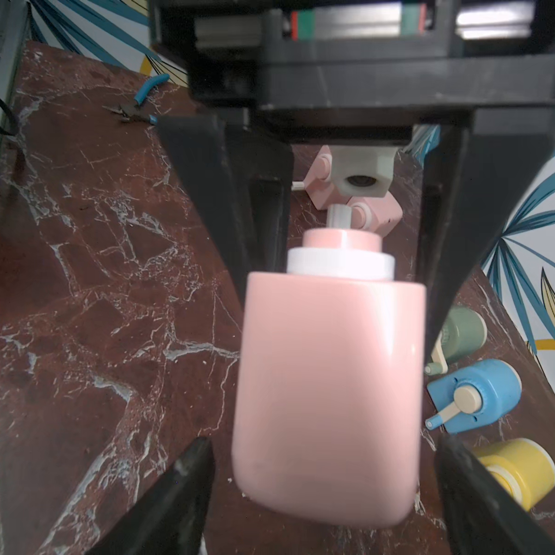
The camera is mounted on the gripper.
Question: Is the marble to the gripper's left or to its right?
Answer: left

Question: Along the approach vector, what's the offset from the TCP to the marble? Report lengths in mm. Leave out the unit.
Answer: 125

